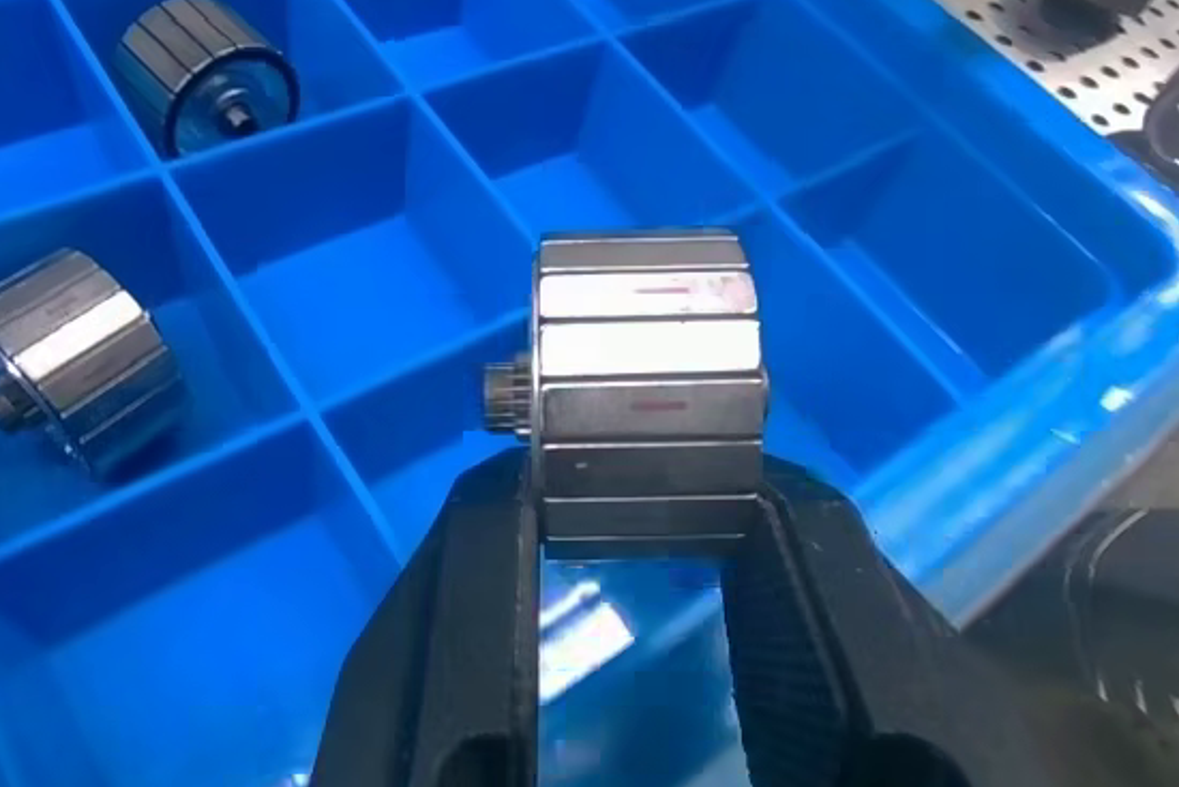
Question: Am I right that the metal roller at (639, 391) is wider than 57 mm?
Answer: no

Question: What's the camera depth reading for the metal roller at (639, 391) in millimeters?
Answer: 84

